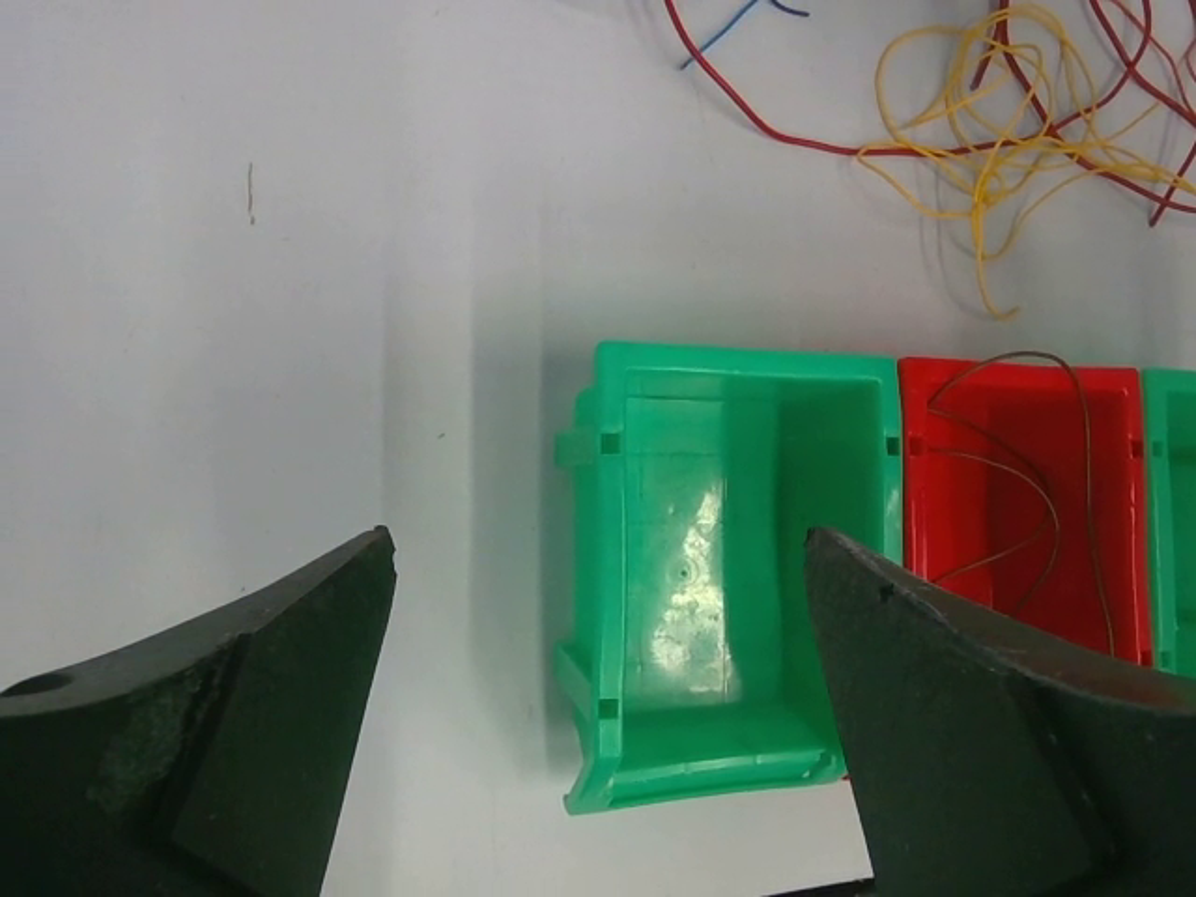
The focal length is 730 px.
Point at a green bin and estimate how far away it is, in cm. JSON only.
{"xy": [707, 456], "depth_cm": 34.1}
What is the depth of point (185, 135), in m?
0.292
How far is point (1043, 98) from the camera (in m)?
0.406
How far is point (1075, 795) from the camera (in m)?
0.064
